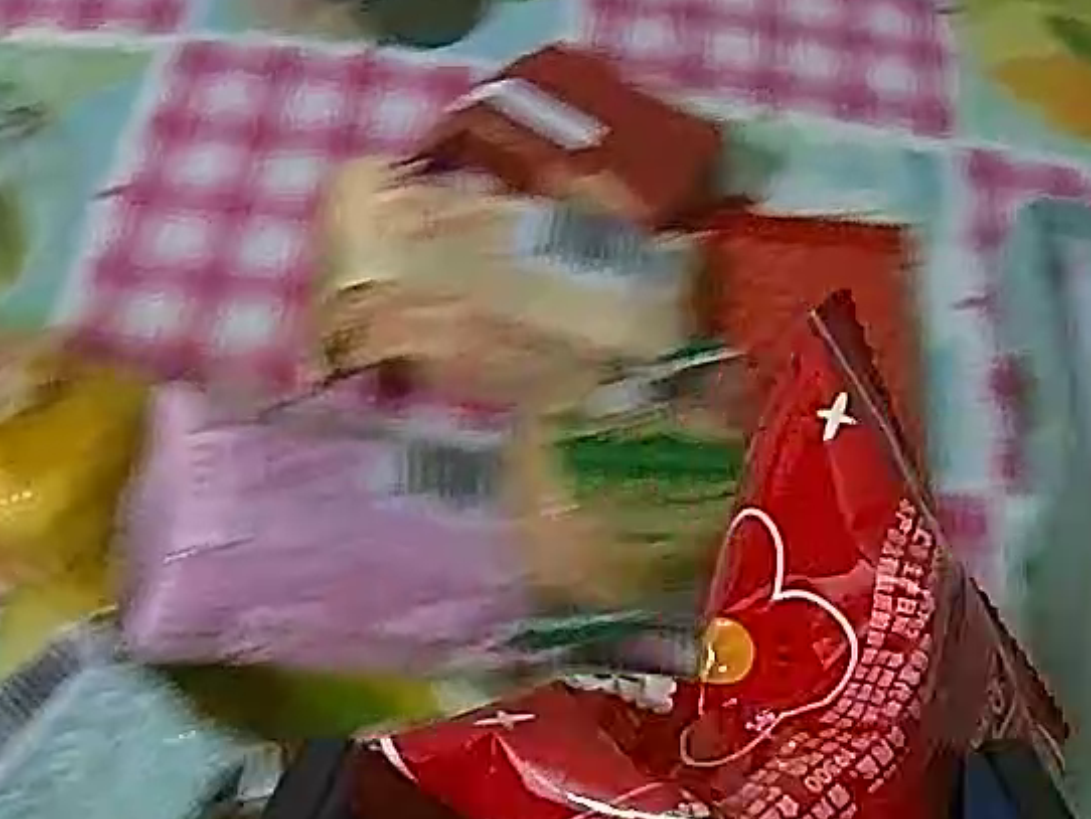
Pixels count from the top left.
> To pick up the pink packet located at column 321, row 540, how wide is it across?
0.056 m
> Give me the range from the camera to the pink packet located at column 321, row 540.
0.238 m
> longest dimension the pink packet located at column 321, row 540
0.084 m
